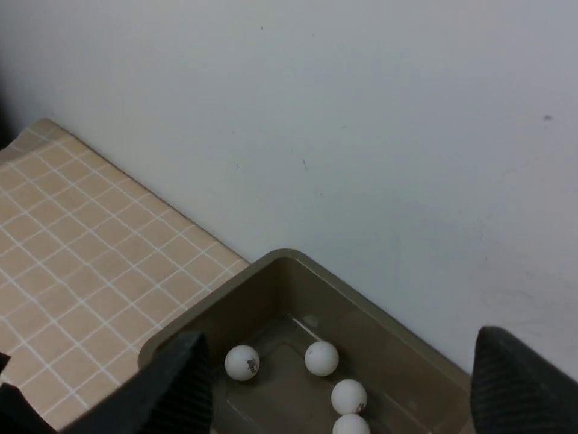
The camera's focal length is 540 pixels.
The ball seen at (x=242, y=359) measures 39 mm across.
The distance from the camera to the ball seen at (x=242, y=359) is 616 mm.
